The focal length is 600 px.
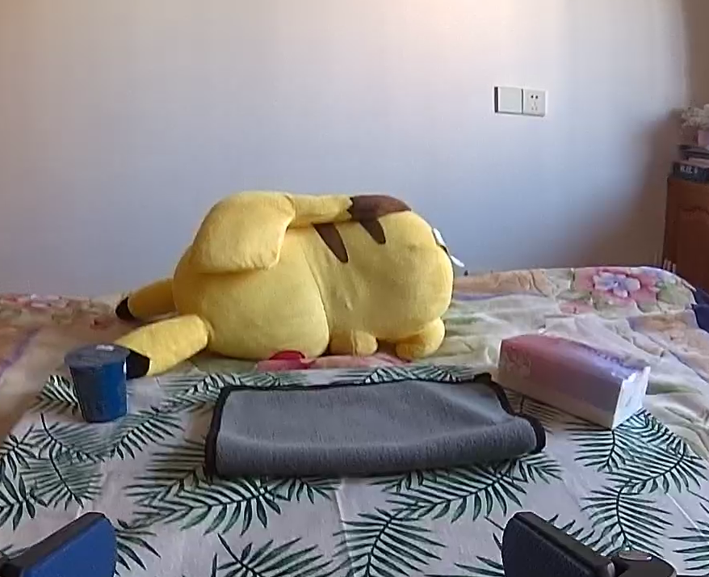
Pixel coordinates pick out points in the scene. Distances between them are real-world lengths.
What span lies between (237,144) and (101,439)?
132.8cm

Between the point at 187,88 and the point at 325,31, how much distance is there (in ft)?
1.428

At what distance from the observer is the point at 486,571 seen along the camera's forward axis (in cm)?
35.5

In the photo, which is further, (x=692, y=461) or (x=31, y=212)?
(x=31, y=212)

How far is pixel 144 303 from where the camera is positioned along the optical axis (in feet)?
2.936

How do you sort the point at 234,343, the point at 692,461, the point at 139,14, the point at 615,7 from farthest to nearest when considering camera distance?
the point at 615,7, the point at 139,14, the point at 234,343, the point at 692,461

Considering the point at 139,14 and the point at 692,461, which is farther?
the point at 139,14

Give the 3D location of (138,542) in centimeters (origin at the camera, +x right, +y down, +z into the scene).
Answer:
(-14.5, 16.8, 35.9)

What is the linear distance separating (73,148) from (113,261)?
37.8 cm

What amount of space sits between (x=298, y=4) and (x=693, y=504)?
164.5 cm

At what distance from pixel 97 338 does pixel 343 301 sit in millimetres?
370

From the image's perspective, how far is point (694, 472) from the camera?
47.6 centimetres

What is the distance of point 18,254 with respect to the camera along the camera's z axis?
5.591 ft

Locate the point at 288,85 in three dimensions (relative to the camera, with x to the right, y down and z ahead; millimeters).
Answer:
(-184, -602, 1693)

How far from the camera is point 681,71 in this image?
178.9 cm

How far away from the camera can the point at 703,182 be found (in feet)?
5.556

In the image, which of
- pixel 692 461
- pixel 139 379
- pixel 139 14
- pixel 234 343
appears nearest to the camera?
pixel 692 461

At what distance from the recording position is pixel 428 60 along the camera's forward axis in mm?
1721

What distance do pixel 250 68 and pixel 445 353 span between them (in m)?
1.200

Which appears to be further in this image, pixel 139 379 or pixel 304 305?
pixel 304 305

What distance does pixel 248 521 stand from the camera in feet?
1.333

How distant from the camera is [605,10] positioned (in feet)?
5.662

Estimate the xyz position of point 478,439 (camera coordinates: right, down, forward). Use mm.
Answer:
(106, 125, 488)
